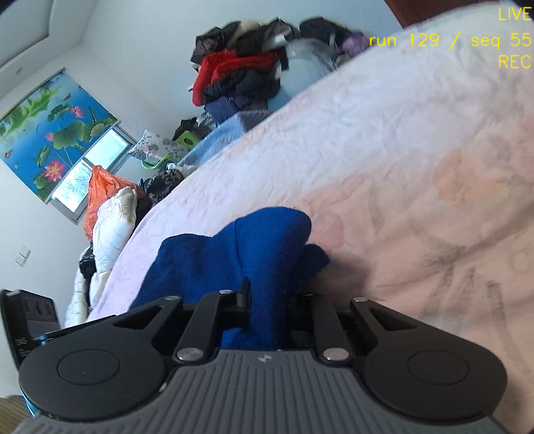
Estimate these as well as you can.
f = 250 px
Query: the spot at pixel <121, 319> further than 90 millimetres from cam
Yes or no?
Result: No
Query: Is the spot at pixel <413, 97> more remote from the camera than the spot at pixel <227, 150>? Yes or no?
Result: No
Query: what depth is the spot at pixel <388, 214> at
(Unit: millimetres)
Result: 144 millimetres
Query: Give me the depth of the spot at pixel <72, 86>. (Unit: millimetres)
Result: 1813 millimetres
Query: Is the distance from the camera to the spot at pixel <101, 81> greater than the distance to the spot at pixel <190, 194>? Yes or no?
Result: Yes
